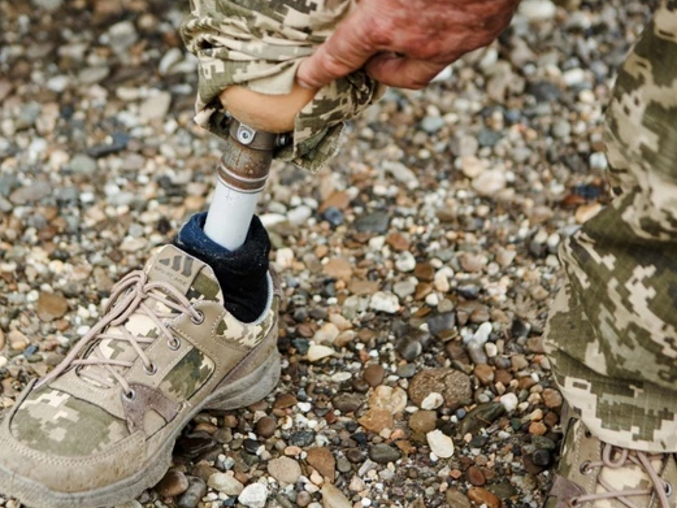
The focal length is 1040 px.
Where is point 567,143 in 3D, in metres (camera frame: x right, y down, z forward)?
(0.70, -0.34, 3.27)

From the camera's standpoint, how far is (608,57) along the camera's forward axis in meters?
3.62

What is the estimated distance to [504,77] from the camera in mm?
3488

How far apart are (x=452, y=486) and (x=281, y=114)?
33.7 inches

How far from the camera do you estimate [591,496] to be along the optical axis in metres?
1.95

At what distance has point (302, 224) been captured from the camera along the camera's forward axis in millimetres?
2968

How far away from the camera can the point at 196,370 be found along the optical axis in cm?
213

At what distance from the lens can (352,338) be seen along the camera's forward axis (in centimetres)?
258

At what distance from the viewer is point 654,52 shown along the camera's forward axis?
1.58 metres

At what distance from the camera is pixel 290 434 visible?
7.54 feet

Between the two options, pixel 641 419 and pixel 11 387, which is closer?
pixel 641 419

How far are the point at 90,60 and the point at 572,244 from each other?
2175 mm

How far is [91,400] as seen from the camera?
2011 mm

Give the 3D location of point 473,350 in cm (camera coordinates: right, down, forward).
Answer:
(32, 23, 254)

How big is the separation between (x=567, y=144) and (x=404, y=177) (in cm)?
53

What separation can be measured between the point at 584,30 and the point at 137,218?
175 centimetres

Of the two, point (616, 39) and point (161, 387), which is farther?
point (616, 39)

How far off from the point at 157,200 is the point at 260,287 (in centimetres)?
87

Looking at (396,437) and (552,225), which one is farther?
(552,225)

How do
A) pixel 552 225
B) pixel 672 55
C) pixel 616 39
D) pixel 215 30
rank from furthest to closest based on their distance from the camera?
pixel 616 39 > pixel 552 225 > pixel 215 30 > pixel 672 55

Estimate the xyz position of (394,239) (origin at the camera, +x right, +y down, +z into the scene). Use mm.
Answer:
(154, -40, 2920)

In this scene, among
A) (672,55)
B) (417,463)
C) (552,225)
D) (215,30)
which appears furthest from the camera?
(552,225)

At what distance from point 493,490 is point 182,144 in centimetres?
156
